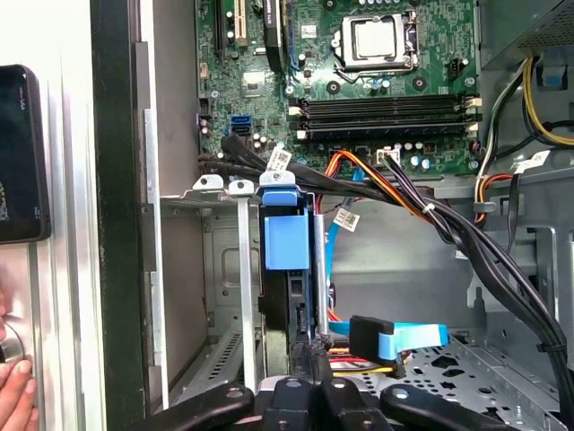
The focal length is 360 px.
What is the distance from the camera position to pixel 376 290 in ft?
1.076

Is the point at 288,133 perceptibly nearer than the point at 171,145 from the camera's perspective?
No

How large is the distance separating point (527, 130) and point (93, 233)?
41.2 centimetres

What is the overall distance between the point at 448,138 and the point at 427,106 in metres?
0.035

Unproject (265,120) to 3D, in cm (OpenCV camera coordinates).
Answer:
(-1.9, -8.7, 31.4)

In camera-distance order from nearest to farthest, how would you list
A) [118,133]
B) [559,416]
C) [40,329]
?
[118,133] → [559,416] → [40,329]

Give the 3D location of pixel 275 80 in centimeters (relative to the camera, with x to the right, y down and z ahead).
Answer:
(-1.0, -12.3, 31.4)

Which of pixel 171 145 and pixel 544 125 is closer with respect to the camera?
pixel 171 145

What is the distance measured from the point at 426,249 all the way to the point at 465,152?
0.302 feet

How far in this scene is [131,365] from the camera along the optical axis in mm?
160

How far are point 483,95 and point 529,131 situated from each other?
0.056m

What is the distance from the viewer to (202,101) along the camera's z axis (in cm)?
31.1

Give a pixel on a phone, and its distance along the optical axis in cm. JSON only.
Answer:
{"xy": [18, 153], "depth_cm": 33.2}

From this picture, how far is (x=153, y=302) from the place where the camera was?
0.166 m

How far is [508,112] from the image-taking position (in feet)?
1.017

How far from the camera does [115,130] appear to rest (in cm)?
15.9

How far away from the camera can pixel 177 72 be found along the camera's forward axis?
0.263m

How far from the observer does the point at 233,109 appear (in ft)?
1.034
